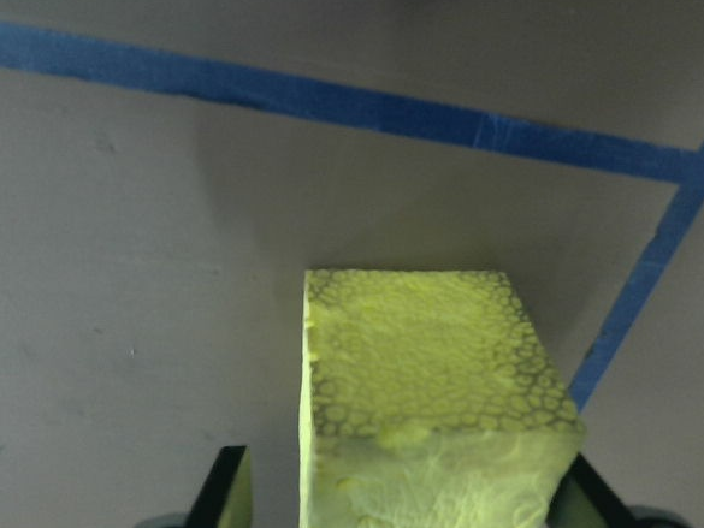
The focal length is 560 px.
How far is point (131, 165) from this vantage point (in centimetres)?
14.1

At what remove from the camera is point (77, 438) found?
192 mm

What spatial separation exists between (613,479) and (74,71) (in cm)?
23.7

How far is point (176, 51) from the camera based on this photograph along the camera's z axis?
5.00 inches

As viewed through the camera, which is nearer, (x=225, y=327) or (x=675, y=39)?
(x=675, y=39)

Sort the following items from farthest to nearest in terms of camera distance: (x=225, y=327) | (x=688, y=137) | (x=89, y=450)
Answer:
(x=89, y=450) > (x=225, y=327) > (x=688, y=137)

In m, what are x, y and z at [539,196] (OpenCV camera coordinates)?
(0.052, -0.019, 0.154)

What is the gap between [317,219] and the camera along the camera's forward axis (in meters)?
0.153

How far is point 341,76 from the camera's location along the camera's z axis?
13.3 centimetres

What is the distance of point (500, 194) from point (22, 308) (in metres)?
0.140

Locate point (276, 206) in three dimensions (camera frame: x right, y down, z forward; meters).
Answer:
(-0.020, -0.016, 0.150)

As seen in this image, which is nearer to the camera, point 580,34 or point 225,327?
point 580,34

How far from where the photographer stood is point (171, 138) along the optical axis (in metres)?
0.138

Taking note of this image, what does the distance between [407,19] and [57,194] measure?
0.321 ft

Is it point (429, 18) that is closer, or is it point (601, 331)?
point (429, 18)

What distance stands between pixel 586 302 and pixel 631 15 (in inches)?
3.33

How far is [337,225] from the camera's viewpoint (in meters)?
0.154

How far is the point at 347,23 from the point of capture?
0.126 meters

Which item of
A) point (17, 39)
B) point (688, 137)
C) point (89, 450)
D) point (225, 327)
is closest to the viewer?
point (17, 39)

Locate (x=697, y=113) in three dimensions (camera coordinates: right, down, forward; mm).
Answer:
(90, -39, 144)

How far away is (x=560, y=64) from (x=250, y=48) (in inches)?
2.92

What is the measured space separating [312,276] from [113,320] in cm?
6.2

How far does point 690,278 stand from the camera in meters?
0.173
